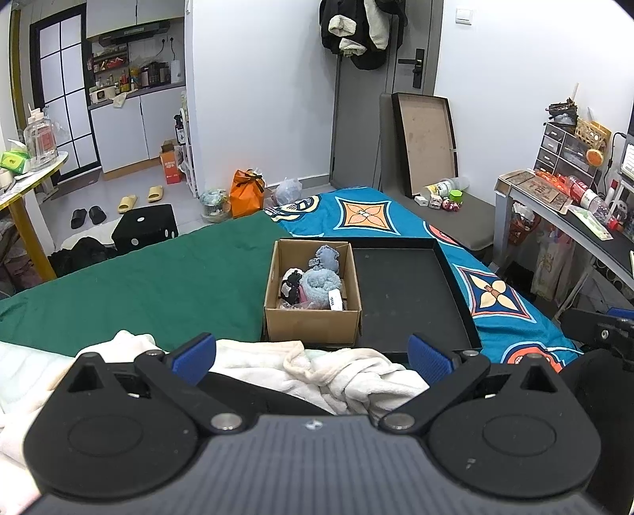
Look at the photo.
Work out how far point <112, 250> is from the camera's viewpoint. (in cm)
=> About 119 cm
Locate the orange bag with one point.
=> <247, 192>
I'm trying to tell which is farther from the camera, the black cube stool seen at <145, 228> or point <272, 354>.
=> The black cube stool seen at <145, 228>
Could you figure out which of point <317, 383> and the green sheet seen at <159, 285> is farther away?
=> The green sheet seen at <159, 285>
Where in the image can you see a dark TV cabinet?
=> No dark TV cabinet visible
